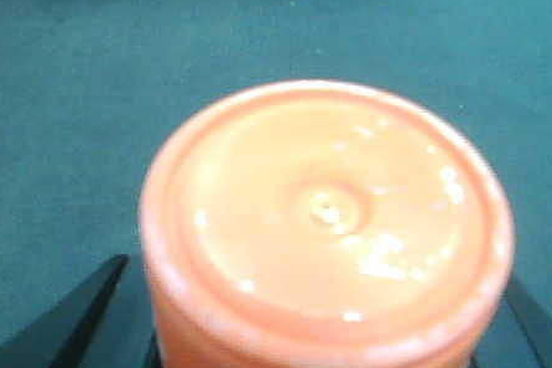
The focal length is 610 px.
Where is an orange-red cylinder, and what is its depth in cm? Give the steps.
Pixel: (328, 244)
Opposite edges: (145, 261), (513, 261)
Size in pixels = 513 - 145 = 368 px
Physical size ≈ 5.1 cm
Depth = focal length * physical size / size in pixels = 610 * 5.1 / 368 = 8.5 cm
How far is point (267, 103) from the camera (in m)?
0.103
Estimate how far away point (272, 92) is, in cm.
10.7
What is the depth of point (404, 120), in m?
0.100
